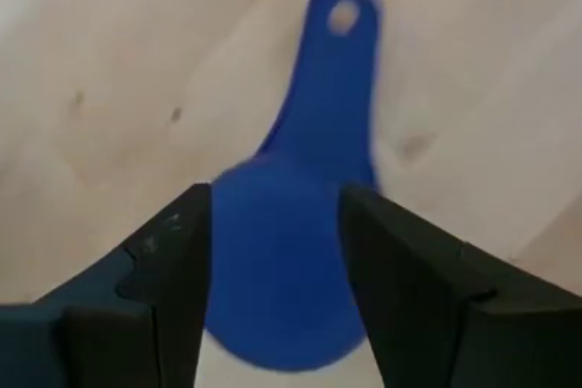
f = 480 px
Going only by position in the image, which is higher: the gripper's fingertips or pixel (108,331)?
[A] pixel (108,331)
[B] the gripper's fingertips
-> B
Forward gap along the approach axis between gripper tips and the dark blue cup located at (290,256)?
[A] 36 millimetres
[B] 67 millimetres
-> A
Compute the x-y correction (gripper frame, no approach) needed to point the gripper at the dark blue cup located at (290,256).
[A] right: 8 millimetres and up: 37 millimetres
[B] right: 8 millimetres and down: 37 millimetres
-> B
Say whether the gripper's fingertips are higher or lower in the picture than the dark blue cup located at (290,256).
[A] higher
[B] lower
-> A
